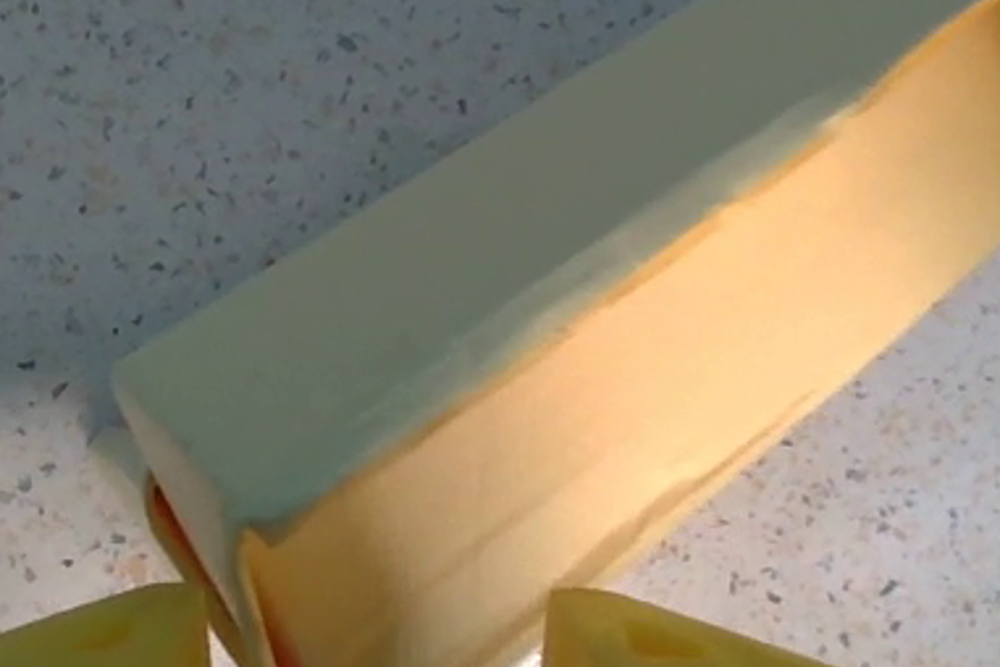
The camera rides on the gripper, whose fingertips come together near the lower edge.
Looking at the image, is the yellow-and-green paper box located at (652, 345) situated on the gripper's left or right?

Right, as far as I can tell.

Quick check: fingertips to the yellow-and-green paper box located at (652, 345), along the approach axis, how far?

3 centimetres ahead.

